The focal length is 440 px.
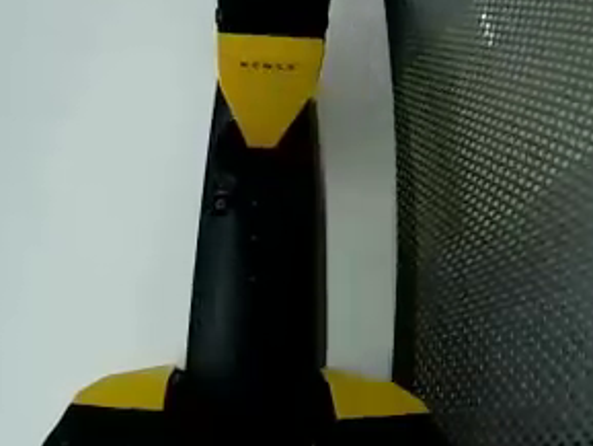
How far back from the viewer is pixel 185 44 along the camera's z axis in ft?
0.60

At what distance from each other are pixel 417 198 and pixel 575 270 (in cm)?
7.2

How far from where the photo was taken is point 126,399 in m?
0.09

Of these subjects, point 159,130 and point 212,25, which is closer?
point 159,130

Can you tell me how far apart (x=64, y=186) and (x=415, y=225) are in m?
0.14

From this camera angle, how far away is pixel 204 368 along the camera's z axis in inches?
4.72

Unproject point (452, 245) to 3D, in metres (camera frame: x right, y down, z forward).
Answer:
(0.055, 0.009, 0.147)

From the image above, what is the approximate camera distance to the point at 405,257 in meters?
0.15

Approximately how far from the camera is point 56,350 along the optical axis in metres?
0.13

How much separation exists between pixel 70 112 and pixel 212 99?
63mm

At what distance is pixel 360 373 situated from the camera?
0.429 feet

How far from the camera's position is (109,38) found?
0.18 m

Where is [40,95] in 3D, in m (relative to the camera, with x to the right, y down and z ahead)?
(-0.117, -0.055, 0.167)

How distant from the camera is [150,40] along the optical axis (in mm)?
184

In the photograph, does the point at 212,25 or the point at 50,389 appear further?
the point at 212,25

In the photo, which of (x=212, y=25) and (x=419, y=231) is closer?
(x=419, y=231)
